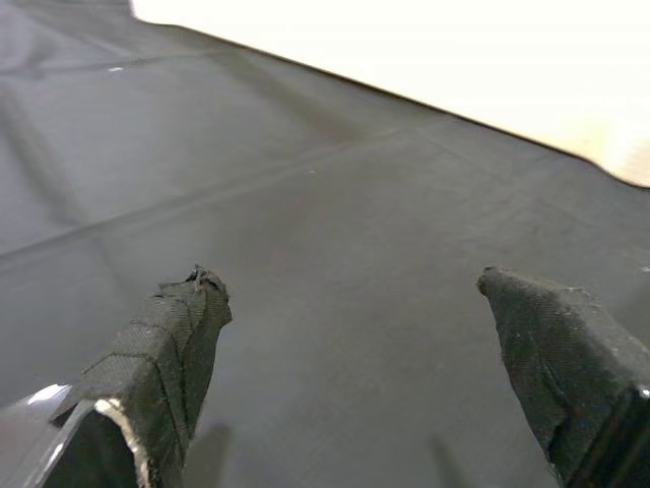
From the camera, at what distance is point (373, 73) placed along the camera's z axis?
0.368 meters

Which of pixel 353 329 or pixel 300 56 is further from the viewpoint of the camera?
pixel 300 56

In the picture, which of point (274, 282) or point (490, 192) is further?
point (490, 192)

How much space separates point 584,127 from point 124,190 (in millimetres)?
328

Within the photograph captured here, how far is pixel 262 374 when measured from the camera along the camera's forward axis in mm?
153

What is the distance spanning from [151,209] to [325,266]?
95 millimetres

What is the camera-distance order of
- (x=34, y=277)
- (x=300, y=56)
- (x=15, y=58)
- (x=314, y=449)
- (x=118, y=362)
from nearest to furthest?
(x=118, y=362) < (x=314, y=449) < (x=34, y=277) < (x=15, y=58) < (x=300, y=56)

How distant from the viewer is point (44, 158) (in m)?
0.229

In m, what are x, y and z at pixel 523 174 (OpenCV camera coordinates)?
(0.144, -0.050, 0.302)

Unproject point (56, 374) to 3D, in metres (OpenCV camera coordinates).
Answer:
(-0.092, 0.044, 0.138)

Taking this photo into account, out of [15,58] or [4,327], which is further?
[15,58]

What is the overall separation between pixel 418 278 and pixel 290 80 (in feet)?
0.781

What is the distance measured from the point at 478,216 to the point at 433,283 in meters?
0.075

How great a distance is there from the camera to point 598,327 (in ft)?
0.222

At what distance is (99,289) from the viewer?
0.557 ft

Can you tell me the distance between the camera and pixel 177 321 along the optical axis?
73 millimetres

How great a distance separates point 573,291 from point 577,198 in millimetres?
247

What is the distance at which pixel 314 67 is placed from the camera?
1.282 feet

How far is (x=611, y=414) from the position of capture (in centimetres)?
6.0

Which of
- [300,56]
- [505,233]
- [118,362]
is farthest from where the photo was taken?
[300,56]

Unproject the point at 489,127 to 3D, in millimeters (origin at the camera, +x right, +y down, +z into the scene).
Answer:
(139, -99, 354)

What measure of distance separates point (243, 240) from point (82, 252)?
0.072 m

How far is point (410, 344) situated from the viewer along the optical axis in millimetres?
174
